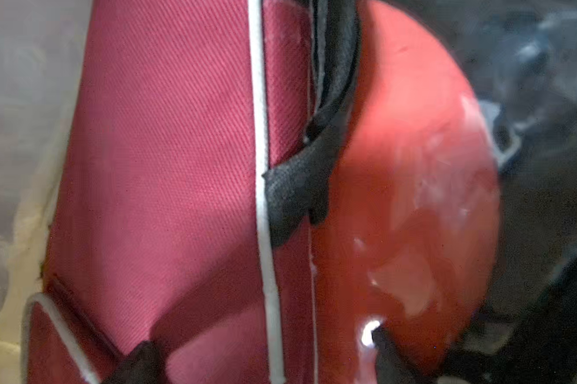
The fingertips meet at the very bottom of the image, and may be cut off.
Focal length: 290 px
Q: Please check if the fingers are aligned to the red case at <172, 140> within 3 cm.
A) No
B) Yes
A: A) No
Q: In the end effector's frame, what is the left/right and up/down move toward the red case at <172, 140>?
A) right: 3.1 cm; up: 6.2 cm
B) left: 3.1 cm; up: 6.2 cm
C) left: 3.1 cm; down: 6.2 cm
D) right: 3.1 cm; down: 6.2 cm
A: B) left: 3.1 cm; up: 6.2 cm
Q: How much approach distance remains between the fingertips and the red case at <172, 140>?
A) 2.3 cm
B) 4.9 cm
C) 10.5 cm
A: A) 2.3 cm
